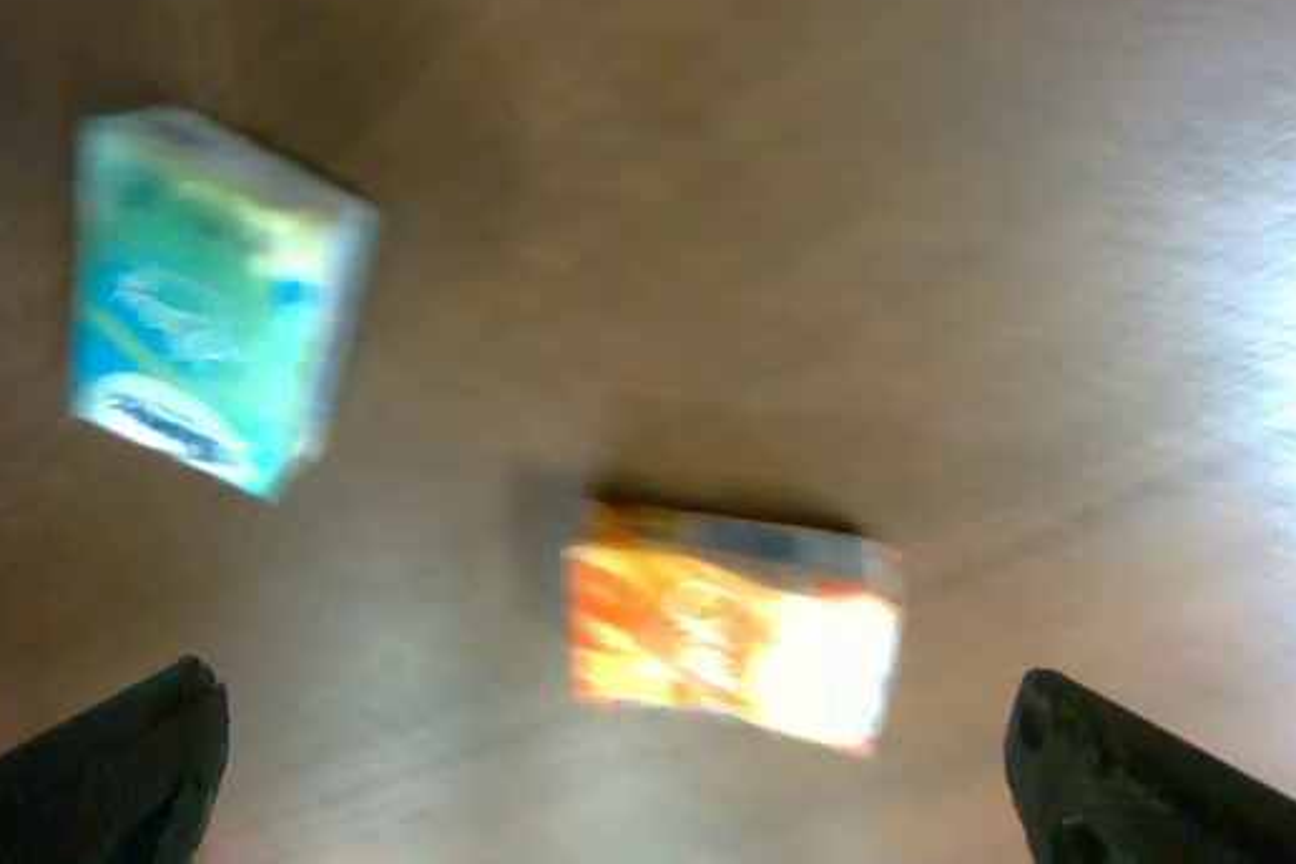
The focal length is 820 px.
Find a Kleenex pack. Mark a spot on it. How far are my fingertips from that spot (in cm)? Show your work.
Where the fingertips would meet: at (611, 708), depth ≈ 9.5 cm
Kleenex pack: at (227, 244), depth ≈ 15.9 cm
Ahead = object depth − fingertip depth = 15.9 − 9.5 = 6.4 cm
Right of the fingertips ≈ -7.6 cm
Down from the fingertips ≈ -6.7 cm
Distance = √(ahead² + right² + down²) = √(6.4² + (-7.6)² + (-6.7)²) = 12.0 cm
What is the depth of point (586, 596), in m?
0.193
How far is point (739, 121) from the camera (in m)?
0.163
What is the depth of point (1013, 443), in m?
0.187
